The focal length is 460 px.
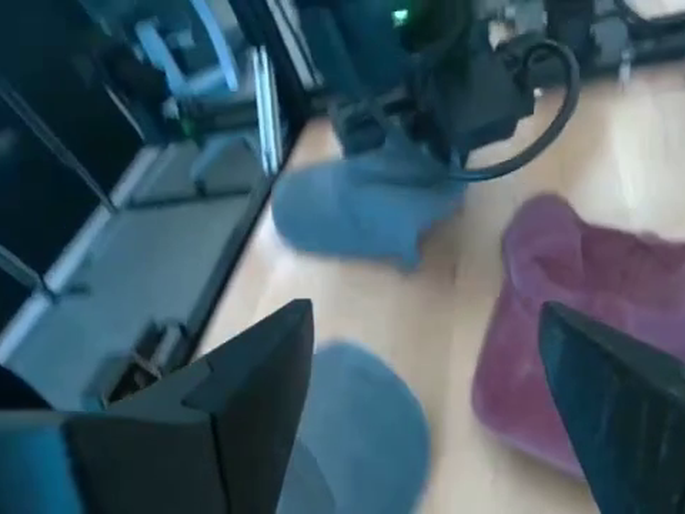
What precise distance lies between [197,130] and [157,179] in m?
2.002

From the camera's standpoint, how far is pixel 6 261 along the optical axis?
2.035 meters

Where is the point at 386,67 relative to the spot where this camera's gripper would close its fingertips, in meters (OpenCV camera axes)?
(0.003, -0.119, 0.137)

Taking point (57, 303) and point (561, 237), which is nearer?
point (561, 237)

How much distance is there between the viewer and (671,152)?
393 millimetres

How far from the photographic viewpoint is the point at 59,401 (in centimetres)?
167.6

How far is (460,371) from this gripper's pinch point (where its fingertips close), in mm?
238

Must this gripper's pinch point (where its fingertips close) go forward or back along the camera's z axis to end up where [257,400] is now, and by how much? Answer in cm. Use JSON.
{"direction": "back", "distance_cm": 3.4}

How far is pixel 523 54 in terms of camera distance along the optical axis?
0.318 meters

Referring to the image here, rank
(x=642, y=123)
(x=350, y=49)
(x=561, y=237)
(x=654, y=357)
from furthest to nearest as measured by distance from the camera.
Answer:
(x=642, y=123) → (x=561, y=237) → (x=350, y=49) → (x=654, y=357)

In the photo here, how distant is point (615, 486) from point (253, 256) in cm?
45.3

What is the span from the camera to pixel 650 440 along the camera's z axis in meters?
0.065

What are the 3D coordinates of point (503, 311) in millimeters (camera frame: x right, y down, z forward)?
(117, 40, 328)

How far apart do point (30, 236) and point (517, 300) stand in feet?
7.733

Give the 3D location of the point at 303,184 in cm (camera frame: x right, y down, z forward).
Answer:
(-3.7, -7.1, 46.1)

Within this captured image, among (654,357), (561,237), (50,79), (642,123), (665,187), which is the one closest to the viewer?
(654,357)

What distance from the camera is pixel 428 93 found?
29.2 centimetres

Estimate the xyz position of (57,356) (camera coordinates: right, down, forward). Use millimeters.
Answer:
(-1070, 375, 1845)

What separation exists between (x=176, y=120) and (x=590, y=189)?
2.023ft

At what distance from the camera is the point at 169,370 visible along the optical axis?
42.0cm

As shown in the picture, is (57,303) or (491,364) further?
(57,303)

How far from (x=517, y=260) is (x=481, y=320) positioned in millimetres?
55

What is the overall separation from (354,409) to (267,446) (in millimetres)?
226

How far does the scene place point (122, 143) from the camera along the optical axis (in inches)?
107.44

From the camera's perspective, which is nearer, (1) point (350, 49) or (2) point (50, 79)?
(1) point (350, 49)

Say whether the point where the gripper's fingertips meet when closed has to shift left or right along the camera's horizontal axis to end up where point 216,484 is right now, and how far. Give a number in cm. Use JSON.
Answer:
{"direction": "left", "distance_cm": 3.7}

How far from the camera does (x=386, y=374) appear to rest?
306mm
